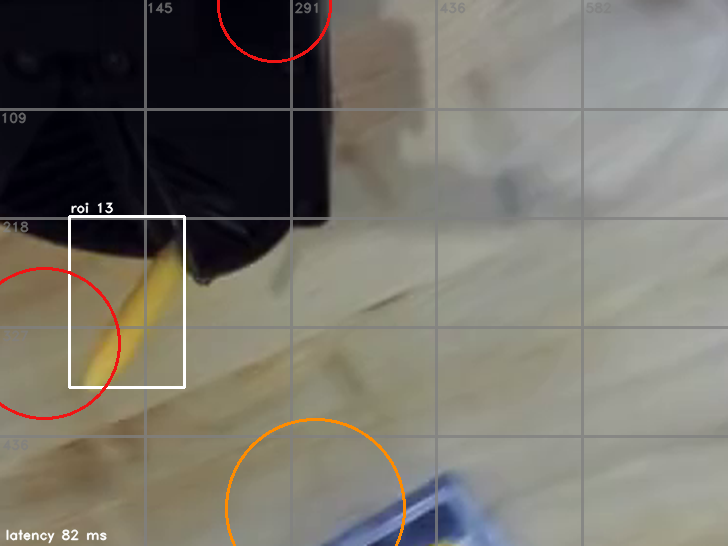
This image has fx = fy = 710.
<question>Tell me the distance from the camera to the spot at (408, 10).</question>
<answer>14.7 inches.</answer>
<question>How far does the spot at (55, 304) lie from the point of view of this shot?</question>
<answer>17.3 inches.</answer>
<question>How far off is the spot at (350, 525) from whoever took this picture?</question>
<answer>17.1 inches.</answer>
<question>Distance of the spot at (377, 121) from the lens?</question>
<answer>15.3 inches.</answer>
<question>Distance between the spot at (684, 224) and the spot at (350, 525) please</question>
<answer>10.2 inches.</answer>
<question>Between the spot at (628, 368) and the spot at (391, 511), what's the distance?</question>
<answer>6.2 inches.</answer>
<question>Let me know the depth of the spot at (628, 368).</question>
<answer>15.4 inches.</answer>
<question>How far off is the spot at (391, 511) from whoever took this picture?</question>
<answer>16.2 inches.</answer>
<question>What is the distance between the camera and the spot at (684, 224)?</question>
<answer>14.7 inches.</answer>
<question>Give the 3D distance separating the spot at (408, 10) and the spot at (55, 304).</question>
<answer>10.8 inches.</answer>
